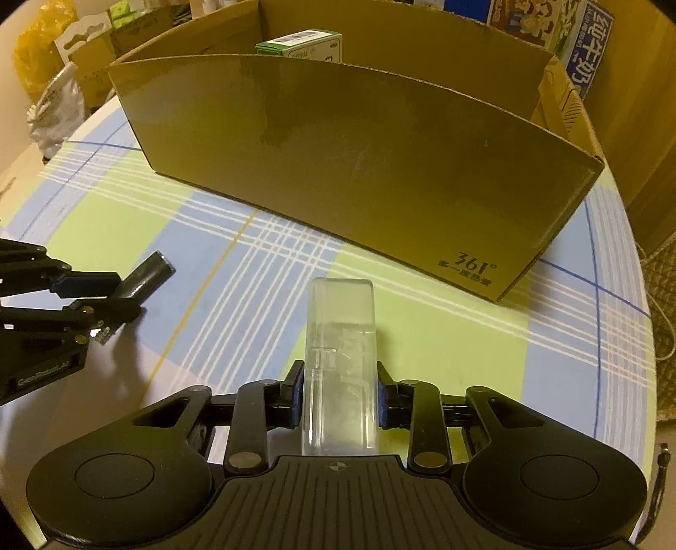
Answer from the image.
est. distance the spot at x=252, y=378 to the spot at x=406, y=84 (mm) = 172
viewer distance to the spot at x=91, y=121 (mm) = 346
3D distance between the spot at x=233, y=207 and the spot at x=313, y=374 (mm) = 183
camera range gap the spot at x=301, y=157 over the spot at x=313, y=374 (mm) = 61
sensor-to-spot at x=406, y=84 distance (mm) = 107
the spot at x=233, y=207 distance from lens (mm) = 244
